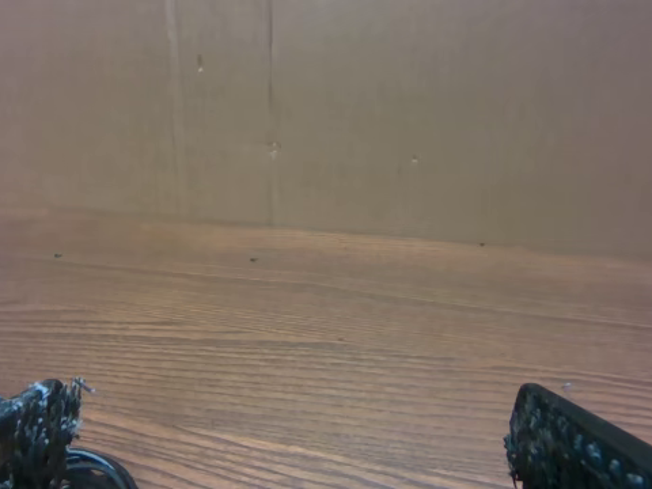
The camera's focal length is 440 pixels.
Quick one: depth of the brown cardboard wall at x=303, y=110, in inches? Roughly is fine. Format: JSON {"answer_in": 23}
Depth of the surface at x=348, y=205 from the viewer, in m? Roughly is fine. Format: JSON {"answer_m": 0.63}
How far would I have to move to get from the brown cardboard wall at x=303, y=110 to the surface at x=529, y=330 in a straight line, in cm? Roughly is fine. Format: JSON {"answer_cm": 37}
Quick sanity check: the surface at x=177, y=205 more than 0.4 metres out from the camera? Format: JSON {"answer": true}
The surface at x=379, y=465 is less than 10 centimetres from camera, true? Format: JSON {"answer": false}
